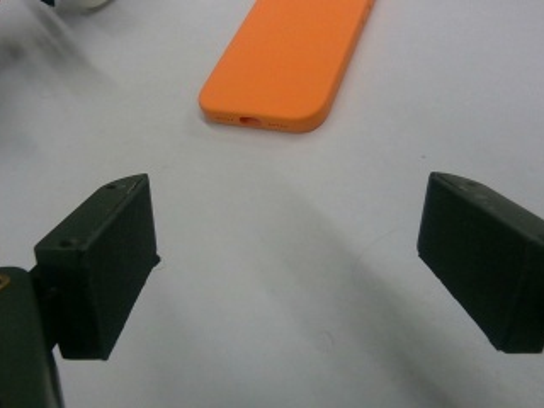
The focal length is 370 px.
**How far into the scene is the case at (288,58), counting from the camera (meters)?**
It's about 0.204m away.

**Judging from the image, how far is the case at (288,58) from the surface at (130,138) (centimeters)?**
My estimate is 10.5cm.

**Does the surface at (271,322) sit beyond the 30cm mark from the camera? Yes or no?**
no

